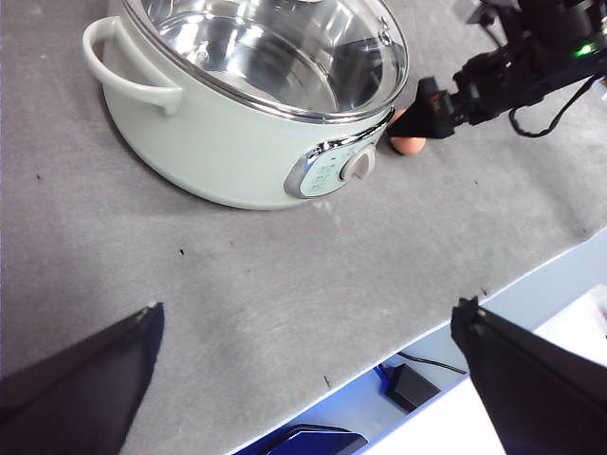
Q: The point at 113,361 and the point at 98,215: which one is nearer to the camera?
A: The point at 113,361.
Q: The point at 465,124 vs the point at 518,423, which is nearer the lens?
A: The point at 518,423.
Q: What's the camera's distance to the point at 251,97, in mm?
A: 278 mm.
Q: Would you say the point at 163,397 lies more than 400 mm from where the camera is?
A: Nope.
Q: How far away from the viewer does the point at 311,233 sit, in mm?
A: 421 mm.
